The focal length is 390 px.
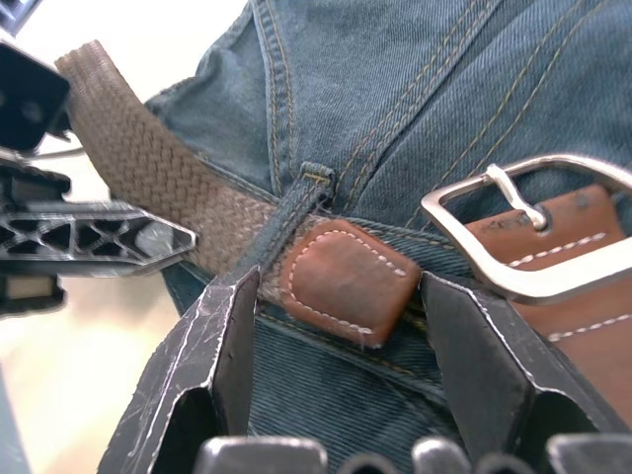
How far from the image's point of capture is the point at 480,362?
0.071 metres

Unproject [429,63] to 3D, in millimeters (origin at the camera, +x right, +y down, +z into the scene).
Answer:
(40, -61, 136)

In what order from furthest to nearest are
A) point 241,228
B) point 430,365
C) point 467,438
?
point 241,228 → point 430,365 → point 467,438

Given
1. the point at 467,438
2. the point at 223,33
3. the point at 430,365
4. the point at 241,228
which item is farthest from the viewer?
the point at 223,33

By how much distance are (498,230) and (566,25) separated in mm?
70

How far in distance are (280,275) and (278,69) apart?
0.106 metres

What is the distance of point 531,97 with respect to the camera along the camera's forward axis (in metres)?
0.112

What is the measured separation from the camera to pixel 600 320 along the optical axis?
84mm

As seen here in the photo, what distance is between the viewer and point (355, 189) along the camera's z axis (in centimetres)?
13.2

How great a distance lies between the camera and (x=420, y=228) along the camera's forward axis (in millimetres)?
118

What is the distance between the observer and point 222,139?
0.588ft

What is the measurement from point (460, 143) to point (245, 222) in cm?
7.8

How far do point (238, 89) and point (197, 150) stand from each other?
1.45 inches

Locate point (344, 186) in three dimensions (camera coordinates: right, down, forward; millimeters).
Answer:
(9, -17, 134)

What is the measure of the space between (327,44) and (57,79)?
11.2 centimetres

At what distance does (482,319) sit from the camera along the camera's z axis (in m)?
0.072

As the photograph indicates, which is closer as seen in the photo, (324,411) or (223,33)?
(324,411)

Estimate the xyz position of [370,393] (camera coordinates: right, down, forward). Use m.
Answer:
(0.015, 0.044, 0.108)

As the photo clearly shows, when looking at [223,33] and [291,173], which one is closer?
[291,173]

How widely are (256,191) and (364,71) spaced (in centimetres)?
6.4

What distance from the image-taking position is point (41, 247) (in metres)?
0.130

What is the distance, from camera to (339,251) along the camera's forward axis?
0.360 ft
